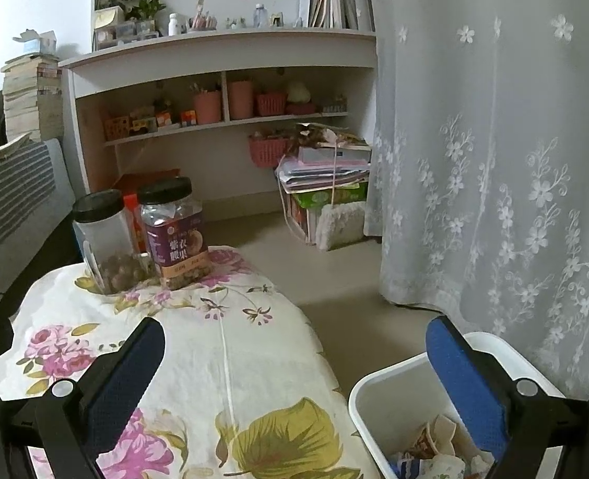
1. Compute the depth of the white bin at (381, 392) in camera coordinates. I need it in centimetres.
Approximately 33.0 cm
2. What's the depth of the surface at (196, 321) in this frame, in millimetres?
Approximately 428 mm
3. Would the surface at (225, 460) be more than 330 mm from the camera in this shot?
Nope
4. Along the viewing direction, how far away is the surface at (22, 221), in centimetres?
Approximately 69.1 cm
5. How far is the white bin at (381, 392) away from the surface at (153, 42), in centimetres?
Approximately 91.1 cm
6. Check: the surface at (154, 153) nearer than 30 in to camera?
Nope
